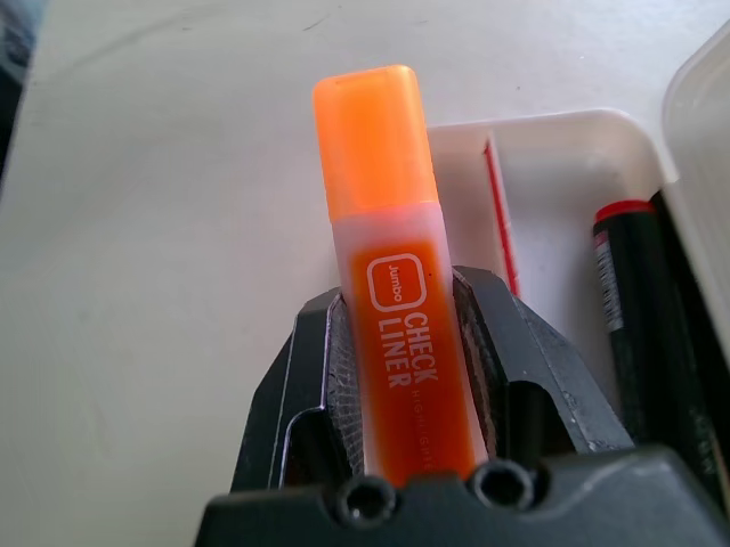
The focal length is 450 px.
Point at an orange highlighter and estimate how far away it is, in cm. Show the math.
Position in the image: (419, 415)
Opposite edges: (342, 287), (450, 267)
Span in pixels = √((450 − 342)² + (287 − 267)²) = 110 px
True span ≈ 2.3 cm
Depth = focal length × true span / span in pixels = 450 × 2.3 / 110 = 9.4 cm
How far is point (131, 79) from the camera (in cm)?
19.3
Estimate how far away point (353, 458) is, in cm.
7.0
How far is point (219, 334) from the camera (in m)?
0.144
